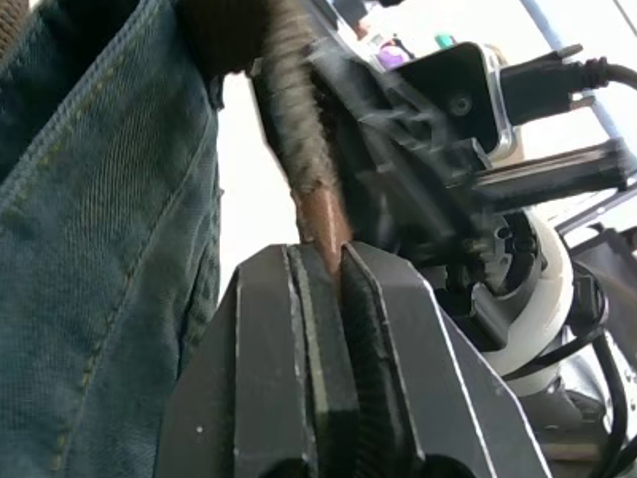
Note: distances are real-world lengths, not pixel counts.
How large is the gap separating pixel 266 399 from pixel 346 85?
0.08 meters

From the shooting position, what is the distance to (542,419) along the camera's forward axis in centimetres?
25.7

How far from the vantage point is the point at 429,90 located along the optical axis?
20.3cm

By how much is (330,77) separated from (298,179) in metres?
0.03

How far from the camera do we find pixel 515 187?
16.4 centimetres

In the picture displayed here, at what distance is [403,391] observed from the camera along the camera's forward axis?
0.207 ft

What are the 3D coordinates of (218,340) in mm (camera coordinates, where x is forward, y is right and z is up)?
(69, -11, -11)

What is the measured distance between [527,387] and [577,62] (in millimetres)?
119

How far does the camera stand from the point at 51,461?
0.14 meters

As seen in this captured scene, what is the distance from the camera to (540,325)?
209 millimetres

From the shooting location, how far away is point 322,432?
0.204 feet

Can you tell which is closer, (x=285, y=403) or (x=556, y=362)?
(x=285, y=403)

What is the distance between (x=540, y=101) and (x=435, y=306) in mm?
156

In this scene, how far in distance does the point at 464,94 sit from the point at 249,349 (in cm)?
15.4

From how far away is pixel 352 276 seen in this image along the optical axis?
8.0 cm

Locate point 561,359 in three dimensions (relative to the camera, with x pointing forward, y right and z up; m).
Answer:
(0.235, 0.089, -0.044)

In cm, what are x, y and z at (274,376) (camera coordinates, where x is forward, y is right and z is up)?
(6.2, -0.4, -1.4)

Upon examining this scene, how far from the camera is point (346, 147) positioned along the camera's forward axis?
127 mm

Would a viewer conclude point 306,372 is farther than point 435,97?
No
